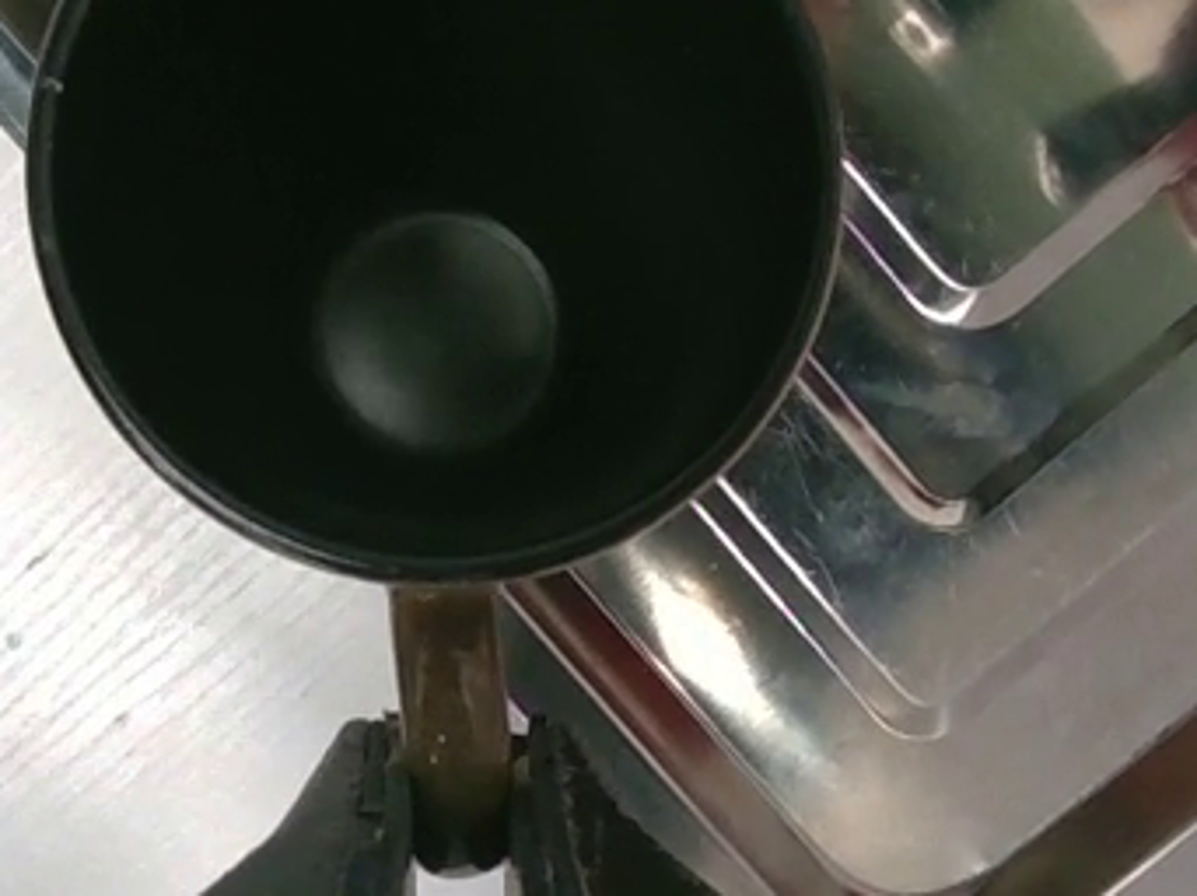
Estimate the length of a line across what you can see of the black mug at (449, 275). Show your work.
Actual size ~ 6.3 cm
Edges: (168, 474), (805, 24)
Size in the image = sqrt((805 - 168)**2 + (474 - 24)**2) = 780 px
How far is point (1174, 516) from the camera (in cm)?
20.4
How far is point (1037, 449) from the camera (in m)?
0.203
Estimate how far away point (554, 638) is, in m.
0.207
